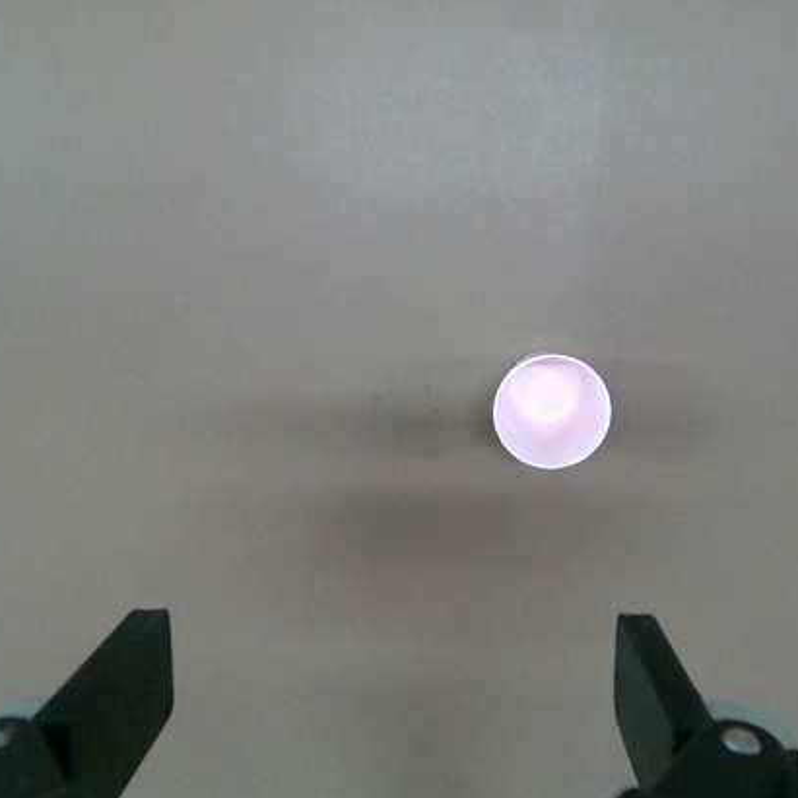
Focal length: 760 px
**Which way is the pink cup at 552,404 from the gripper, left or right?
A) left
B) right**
B

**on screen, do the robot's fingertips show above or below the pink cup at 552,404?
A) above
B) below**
B

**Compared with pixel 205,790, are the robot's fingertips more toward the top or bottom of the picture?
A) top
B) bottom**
A

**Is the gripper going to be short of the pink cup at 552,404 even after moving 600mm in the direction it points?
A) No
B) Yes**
A

